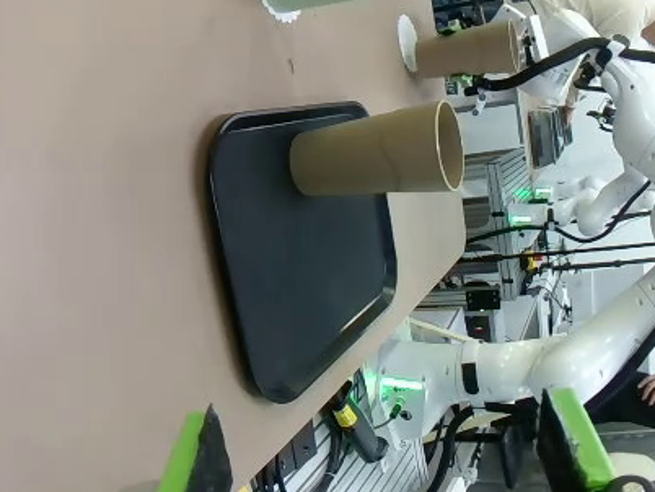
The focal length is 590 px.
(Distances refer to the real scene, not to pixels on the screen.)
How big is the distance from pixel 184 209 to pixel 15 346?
0.590 feet

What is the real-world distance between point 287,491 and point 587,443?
73.3 cm

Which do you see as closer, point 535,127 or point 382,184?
point 382,184

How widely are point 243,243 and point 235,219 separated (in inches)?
0.93

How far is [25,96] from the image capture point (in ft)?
1.046

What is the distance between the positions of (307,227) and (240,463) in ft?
0.809

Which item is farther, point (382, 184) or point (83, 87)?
point (382, 184)

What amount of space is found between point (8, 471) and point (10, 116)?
20.5cm

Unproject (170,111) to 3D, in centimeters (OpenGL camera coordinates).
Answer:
(-12.2, 10.1, -43.5)

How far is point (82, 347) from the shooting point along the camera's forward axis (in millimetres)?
353

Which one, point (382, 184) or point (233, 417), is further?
point (382, 184)

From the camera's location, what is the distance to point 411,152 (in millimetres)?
507

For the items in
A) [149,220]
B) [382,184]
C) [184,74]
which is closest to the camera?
[149,220]

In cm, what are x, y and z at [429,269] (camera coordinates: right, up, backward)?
(16.3, -3.9, -93.8)

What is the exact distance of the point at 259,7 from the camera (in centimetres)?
54.5

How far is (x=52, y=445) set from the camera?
0.322 metres

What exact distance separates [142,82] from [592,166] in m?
3.256

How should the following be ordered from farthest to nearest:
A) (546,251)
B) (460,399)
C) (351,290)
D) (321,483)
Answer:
(546,251) > (460,399) > (321,483) > (351,290)

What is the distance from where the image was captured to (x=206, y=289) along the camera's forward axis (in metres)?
0.466

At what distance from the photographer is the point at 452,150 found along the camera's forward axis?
567 millimetres

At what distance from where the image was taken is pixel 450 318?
247.9 cm

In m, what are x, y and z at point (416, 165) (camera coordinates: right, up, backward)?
(0.078, 0.071, -0.512)

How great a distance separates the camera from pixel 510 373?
0.971 meters
